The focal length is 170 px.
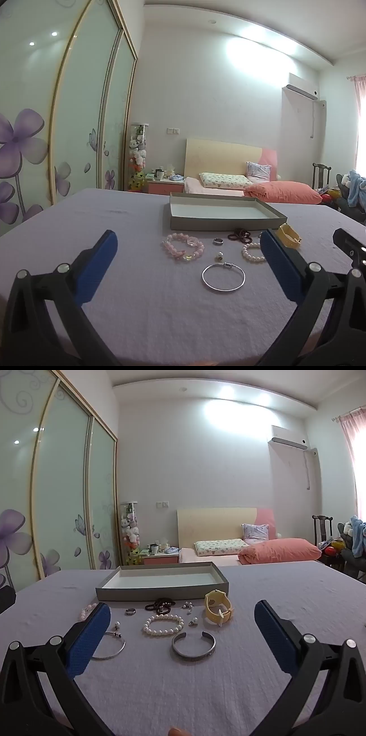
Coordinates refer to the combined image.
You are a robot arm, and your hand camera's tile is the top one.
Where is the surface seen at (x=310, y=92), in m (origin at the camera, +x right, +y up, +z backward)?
(2.343, 1.685, -2.230)

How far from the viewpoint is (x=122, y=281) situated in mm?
216

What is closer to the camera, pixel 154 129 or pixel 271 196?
pixel 271 196

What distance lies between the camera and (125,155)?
2355mm

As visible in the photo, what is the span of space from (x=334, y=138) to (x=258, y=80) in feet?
5.77

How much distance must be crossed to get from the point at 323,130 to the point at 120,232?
375.6cm

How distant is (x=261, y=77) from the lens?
2.29m

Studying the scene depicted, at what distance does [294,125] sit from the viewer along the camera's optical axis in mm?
2482

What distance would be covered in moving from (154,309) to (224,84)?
2.80 m

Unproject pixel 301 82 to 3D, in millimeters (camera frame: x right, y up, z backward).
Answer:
(2131, 1837, -2188)

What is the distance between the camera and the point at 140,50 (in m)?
2.11

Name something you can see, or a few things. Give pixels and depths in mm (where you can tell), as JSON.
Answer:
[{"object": "lilac-covered tabletop", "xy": [49, 242], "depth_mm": 261}, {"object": "tiny charm", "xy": [220, 256], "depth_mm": 294}, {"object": "shallow grey tray", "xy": [227, 224], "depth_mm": 407}, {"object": "thin silver bangle", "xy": [223, 276]}, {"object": "pink bead bracelet", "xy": [184, 247]}, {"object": "small ring", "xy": [217, 240]}]

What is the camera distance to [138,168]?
7.576 ft

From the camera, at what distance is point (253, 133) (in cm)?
247.6

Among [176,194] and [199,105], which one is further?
[199,105]

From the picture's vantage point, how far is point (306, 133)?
252.2cm

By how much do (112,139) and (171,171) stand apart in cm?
93.7

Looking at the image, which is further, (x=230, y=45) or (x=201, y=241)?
(x=230, y=45)
